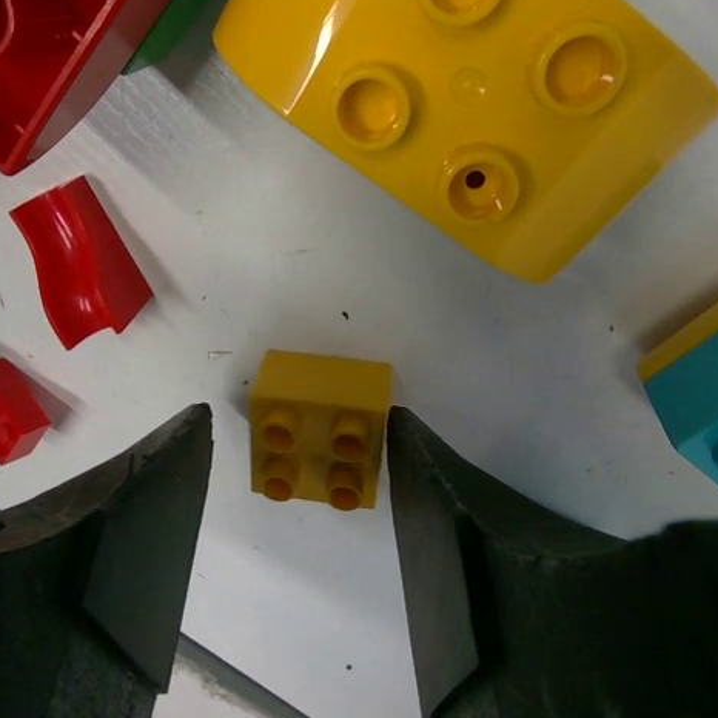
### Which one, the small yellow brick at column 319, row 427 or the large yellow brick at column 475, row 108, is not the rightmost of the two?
the small yellow brick

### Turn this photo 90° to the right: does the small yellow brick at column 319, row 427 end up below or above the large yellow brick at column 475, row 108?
above

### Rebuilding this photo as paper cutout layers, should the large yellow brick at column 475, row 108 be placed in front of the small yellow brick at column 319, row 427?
yes

